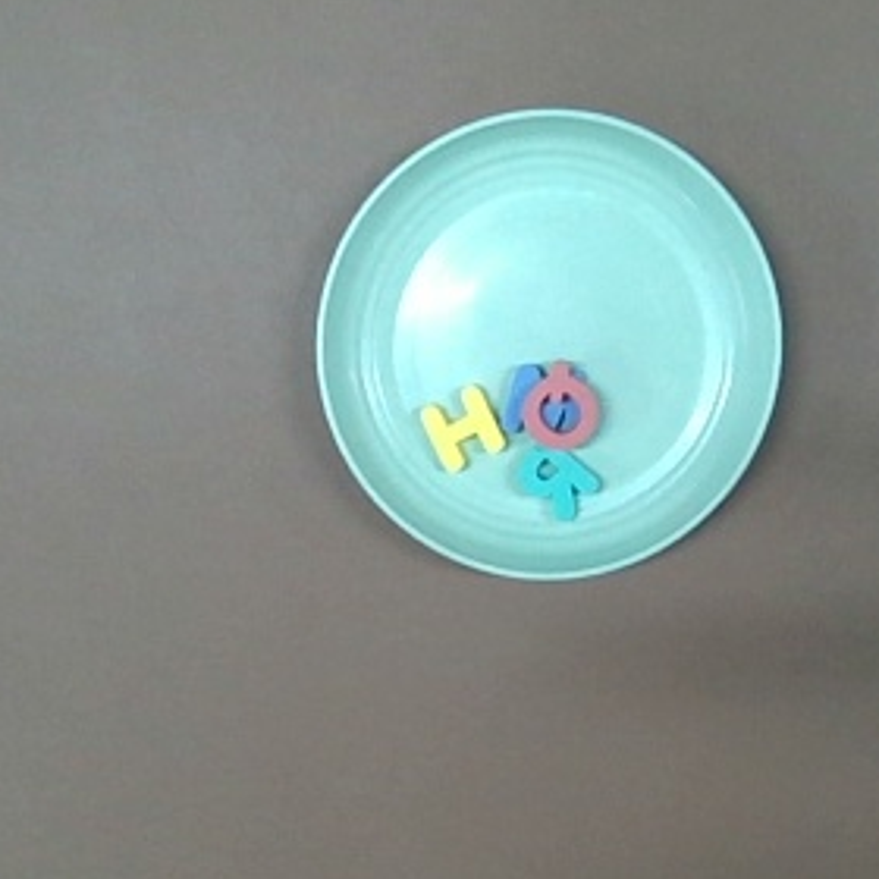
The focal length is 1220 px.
(1) Check whether the width of the green plate at (667, 262) is under 36 centimetres. True or false?
Solution: True
(2) what is distance of the green plate at (667, 262) to the camera
Solution: ~53.3 centimetres
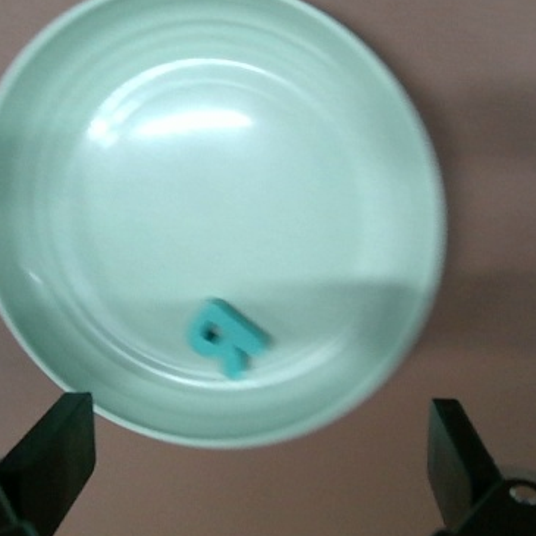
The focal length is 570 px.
(3) Check whether the width of the teal letter at (223, 338) is under 7 centimetres. True or false?
Solution: True
(4) what is distance of the teal letter at (223, 338) to the camera
Solution: ~26.2 centimetres
